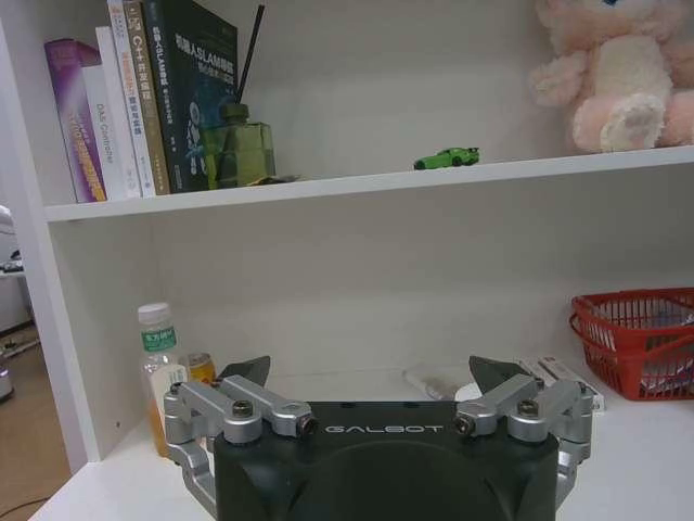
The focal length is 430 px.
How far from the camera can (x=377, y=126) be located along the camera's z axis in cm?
70.4

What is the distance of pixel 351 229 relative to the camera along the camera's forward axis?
2.422ft

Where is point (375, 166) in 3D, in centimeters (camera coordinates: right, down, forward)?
(4.5, -16.9, 71.7)

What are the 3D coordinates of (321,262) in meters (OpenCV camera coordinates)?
(-0.048, -0.009, 0.752)

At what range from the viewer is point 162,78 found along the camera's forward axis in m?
0.528

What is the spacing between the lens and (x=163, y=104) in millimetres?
533

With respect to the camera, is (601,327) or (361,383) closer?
(601,327)

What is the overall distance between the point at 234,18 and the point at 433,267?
523 millimetres

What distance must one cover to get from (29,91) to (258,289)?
42.4 centimetres

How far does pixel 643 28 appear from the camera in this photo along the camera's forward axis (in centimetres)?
54.5

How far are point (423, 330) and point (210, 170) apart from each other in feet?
1.458

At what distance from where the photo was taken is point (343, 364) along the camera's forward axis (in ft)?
2.586

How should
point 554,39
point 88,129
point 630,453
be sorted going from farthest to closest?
1. point 554,39
2. point 88,129
3. point 630,453

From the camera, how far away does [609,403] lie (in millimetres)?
604

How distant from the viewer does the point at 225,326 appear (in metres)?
0.786

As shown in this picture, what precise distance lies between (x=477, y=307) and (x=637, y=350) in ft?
0.805

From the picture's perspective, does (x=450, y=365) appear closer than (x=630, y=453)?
No

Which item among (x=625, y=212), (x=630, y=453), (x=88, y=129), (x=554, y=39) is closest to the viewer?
(x=630, y=453)

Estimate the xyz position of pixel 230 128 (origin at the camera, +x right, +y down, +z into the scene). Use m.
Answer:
(-0.166, -0.195, 0.598)

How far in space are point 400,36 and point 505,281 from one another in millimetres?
441

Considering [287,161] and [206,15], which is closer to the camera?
[206,15]

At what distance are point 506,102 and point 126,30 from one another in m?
0.553

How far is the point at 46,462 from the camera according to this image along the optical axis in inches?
76.50
